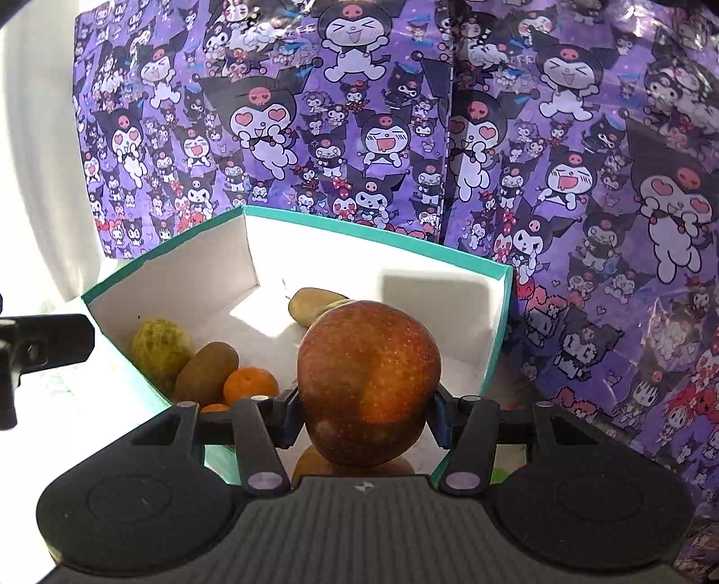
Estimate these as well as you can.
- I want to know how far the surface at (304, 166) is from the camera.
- Approximately 313 mm.
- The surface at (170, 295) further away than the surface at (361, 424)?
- Yes.
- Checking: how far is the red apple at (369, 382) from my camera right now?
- Approximately 103 mm.
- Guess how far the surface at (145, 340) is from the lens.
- Approximately 247 mm.
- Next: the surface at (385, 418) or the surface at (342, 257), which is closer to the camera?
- The surface at (385, 418).
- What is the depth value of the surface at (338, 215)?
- Approximately 335 mm.
